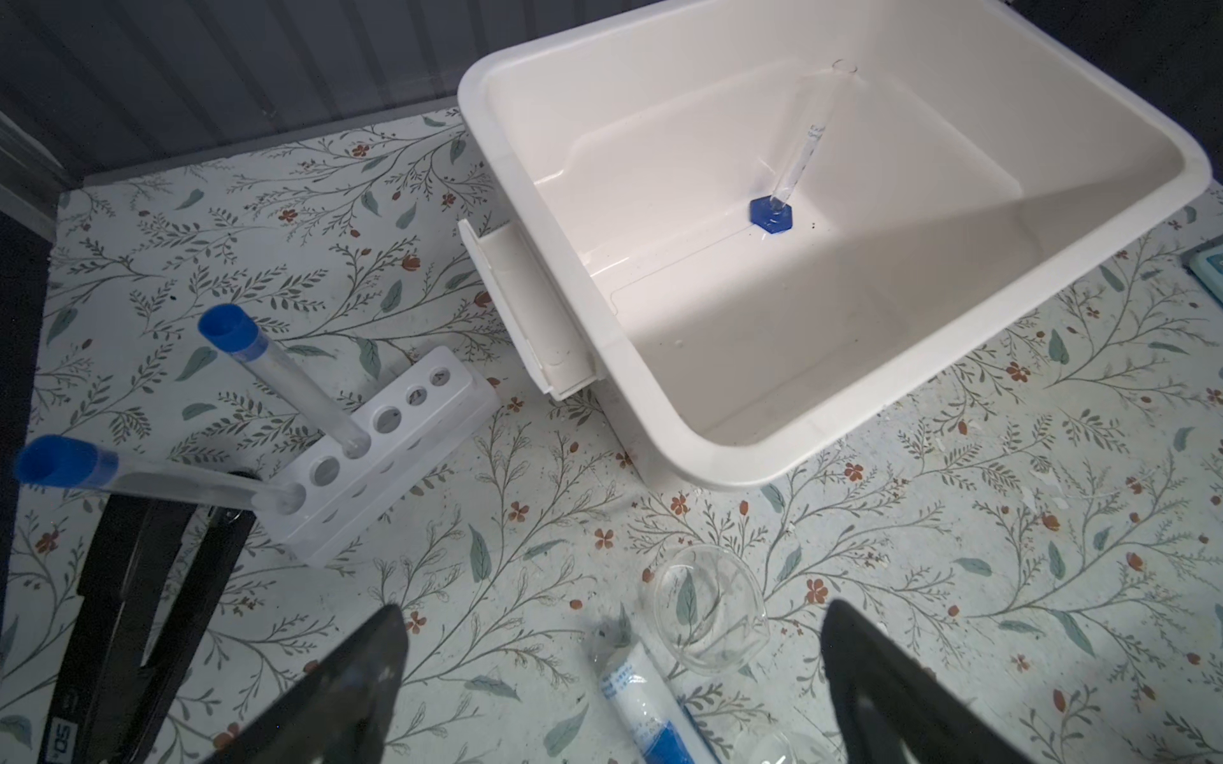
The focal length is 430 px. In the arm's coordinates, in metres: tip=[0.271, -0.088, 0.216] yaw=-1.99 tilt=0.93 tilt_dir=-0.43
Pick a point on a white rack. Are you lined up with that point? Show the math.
White rack: pixel (423, 423)
Where the gripper would land if lowered vertically: (603, 616)
Offset right in the picture ≈ -0.115 m
Offset up in the picture ≈ 0.103 m
Picture right, in the arm's axes = (cos(yaw), sin(yaw)) = (cos(-1.99), sin(-1.99)) = (-0.407, -0.913)
Picture up, in the arm's axes = (-sin(yaw), cos(yaw)) = (0.913, -0.407)
Move = offset right × picture right + offset up × picture up = -0.115 × (-0.407, -0.913) + 0.103 × (0.913, -0.407) = (0.141, 0.063) m
Target = tip + move = (0.271, -0.088) + (0.141, 0.063) = (0.412, -0.025) m
Length of the move = √(0.141² + 0.063²) = 0.154 m
Lined up (within 0.02 m)? 0.154 ≥ 0.02, so no
